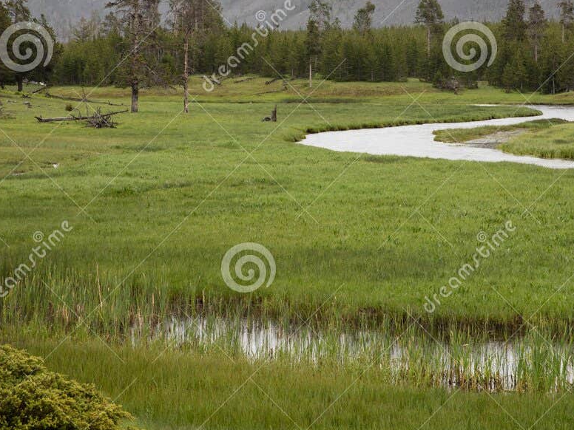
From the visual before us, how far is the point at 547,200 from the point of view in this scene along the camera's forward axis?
3281 centimetres

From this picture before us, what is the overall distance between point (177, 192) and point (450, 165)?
1703 cm

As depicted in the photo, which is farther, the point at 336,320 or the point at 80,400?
the point at 336,320

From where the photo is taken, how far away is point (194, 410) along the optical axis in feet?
39.0

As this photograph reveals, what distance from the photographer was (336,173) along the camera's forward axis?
42.0m

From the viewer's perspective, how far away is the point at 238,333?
55.2ft

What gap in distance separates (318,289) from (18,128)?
54.4 m

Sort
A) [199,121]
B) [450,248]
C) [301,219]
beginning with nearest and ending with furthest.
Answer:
[450,248], [301,219], [199,121]

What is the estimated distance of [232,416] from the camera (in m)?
11.7

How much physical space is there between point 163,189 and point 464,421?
26.6 m

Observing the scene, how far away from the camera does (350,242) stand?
25.2 meters

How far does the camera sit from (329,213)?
3045cm

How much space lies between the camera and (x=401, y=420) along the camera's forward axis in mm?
11351

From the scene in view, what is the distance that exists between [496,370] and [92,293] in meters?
9.41

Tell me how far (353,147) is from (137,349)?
45401 mm

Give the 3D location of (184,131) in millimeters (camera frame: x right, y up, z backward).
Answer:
(-8169, 6707, -67231)

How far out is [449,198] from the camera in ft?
111

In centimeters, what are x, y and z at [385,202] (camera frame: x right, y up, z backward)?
(393, 49, -3295)

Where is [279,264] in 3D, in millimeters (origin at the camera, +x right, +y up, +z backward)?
(-170, -1327, -22300)

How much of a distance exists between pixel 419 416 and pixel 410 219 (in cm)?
1793

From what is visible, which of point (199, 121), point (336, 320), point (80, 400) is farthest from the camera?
point (199, 121)

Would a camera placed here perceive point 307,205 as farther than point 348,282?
Yes
